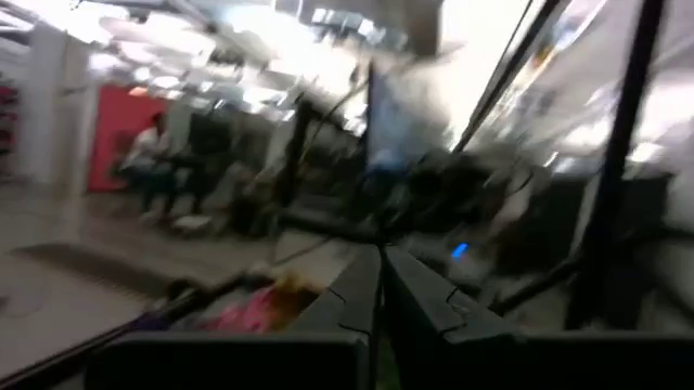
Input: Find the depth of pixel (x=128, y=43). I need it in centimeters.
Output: ~443 cm
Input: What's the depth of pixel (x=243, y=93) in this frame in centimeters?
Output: ~443 cm
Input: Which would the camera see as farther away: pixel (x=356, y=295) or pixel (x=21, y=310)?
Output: pixel (x=21, y=310)
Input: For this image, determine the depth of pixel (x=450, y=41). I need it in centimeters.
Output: ~354 cm
